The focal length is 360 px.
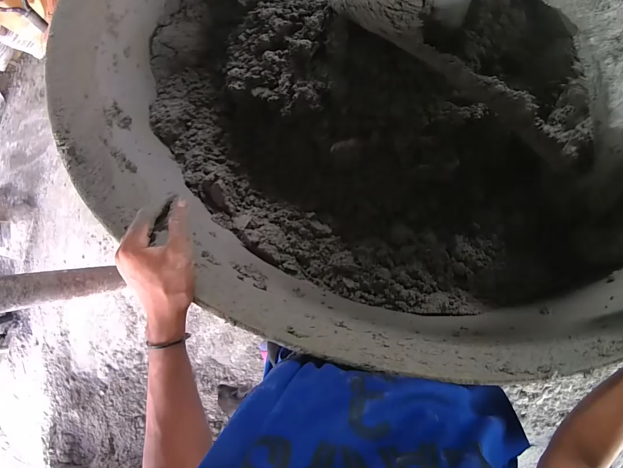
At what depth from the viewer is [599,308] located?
0.417 meters

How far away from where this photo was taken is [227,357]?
150.2 cm

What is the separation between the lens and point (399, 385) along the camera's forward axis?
10.72 inches

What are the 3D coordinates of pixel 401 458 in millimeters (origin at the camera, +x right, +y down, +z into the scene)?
(60, 147, 199)

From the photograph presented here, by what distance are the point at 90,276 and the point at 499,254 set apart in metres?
0.773

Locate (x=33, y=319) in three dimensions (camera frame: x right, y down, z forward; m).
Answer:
(-1.863, 0.483, 1.805)

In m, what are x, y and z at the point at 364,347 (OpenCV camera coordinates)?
(0.053, 0.114, 0.346)

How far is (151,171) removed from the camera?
61.3 centimetres

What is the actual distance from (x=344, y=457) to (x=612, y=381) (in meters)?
0.341

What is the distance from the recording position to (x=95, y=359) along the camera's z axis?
1.683 m

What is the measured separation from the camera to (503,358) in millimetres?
330

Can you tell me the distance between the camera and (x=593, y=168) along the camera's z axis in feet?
1.552

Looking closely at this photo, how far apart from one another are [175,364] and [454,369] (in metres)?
0.279

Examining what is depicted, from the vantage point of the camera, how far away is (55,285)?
354 millimetres

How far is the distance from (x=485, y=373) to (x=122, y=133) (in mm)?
682

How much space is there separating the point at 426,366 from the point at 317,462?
165 millimetres

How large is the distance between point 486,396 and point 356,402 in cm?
16.6

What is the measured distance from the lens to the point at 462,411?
286 millimetres
